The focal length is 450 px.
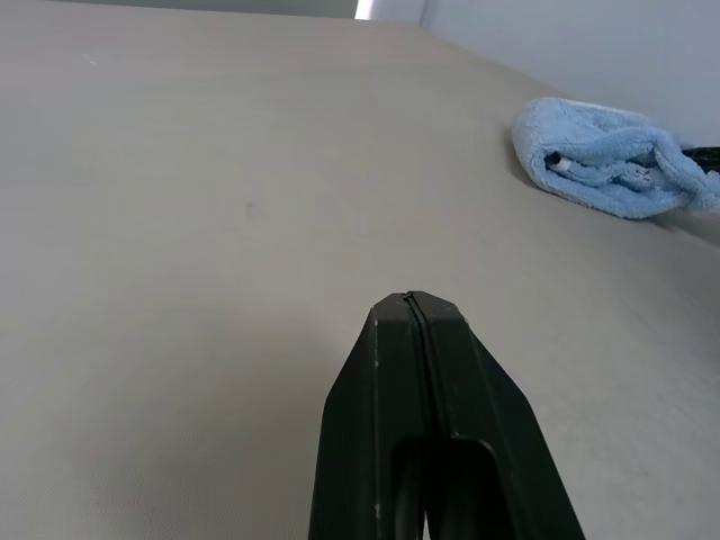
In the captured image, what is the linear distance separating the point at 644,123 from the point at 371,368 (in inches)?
16.31

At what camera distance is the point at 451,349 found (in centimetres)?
6.9

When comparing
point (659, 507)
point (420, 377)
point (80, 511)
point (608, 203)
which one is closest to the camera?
point (420, 377)

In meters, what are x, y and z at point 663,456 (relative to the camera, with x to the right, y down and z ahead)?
(0.122, 0.075, 0.176)

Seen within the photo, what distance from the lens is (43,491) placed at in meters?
0.117

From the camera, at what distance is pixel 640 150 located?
331 millimetres

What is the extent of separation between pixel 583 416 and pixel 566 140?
23.2 centimetres

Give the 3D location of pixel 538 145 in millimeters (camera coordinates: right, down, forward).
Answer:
(135, -96, 336)

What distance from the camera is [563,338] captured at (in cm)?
21.6

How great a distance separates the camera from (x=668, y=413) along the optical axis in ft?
0.638

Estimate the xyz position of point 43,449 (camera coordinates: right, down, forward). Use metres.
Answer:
(-0.090, 0.051, 0.124)

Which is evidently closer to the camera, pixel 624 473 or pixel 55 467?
pixel 55 467

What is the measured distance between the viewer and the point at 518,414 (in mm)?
63

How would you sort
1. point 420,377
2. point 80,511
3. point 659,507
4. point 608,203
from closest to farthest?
point 420,377 → point 80,511 → point 659,507 → point 608,203

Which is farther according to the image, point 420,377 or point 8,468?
point 8,468

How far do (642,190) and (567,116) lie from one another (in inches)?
3.38

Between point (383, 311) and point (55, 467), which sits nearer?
point (383, 311)

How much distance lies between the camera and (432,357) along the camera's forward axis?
6.7cm

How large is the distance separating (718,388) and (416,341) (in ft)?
0.745

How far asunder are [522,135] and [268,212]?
234mm

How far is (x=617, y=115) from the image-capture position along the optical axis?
375 mm

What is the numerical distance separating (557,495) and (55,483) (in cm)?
12.8

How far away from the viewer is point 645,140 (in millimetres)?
329
